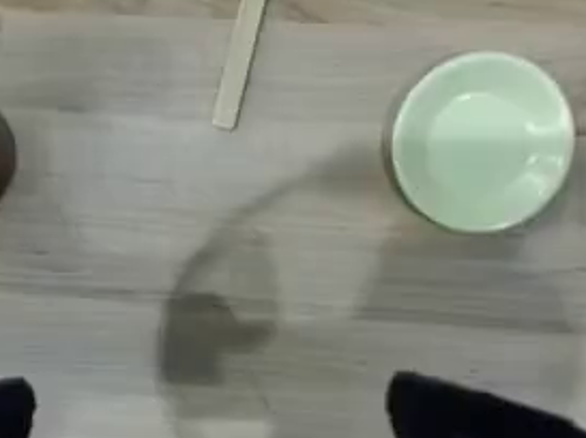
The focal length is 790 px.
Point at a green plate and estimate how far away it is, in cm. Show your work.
Pixel: (484, 134)
Edge pixels: (416, 208), (549, 76)
Apparent size = √((549 - 416)² + (208 - 76)²) = 187 px
True size ≈ 8.0 cm
Distance from the camera = focal length · true size / apparent size = 790 · 8.0 / 187 = 33.8 cm
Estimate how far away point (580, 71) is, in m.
0.354
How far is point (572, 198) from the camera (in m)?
0.362
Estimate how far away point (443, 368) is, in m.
0.379
